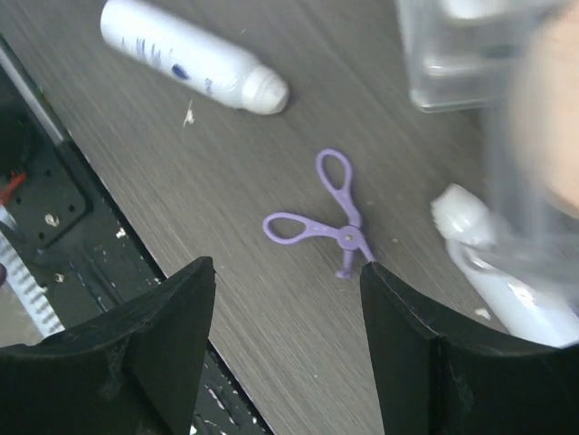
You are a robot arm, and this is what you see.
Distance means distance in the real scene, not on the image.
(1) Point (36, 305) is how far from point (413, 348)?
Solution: 383 millimeters
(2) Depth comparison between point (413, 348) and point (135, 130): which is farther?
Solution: point (135, 130)
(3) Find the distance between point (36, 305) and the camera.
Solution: 359 millimeters
